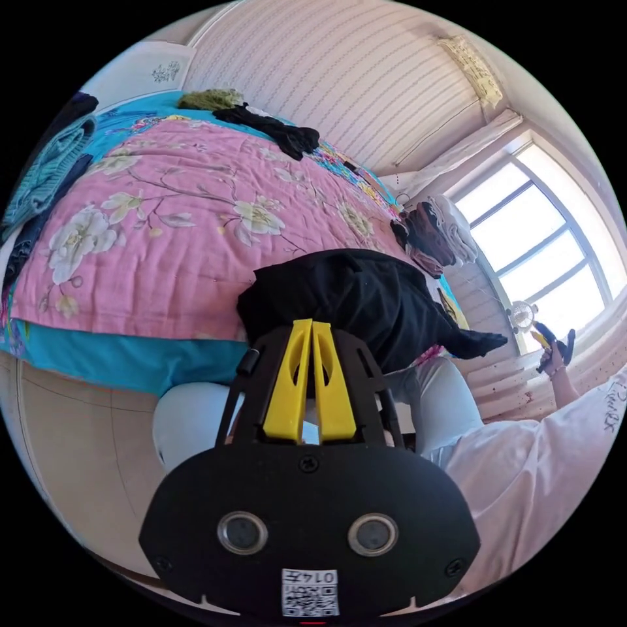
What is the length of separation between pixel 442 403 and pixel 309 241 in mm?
560

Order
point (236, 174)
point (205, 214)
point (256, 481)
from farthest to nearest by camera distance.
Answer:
point (236, 174) > point (205, 214) > point (256, 481)

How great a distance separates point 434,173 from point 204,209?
2.532 meters

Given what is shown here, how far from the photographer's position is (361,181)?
106.3 cm

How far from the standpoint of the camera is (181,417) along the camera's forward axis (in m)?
0.156

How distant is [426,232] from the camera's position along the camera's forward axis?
0.721 meters

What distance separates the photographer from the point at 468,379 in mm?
1368

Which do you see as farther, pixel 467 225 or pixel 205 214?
pixel 467 225

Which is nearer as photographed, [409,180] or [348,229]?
[348,229]

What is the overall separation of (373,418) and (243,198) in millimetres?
407

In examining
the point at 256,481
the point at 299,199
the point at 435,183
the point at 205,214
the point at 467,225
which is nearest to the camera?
the point at 256,481

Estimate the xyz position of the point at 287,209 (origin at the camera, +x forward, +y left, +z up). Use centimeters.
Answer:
(38.3, 6.9, 26.1)

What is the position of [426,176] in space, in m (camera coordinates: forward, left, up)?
(1.552, -1.316, 1.721)

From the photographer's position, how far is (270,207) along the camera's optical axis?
34.7 centimetres

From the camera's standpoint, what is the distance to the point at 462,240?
653 millimetres

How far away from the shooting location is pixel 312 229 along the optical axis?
1.360 ft

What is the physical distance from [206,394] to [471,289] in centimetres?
215.7

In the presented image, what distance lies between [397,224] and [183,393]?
1.074 metres

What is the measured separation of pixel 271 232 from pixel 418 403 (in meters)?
0.613

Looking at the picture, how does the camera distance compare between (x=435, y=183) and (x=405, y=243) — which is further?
(x=435, y=183)

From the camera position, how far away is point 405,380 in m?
0.628

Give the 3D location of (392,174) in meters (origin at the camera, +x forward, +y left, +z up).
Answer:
(1.681, -0.912, 1.751)

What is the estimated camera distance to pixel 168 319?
6.89 inches
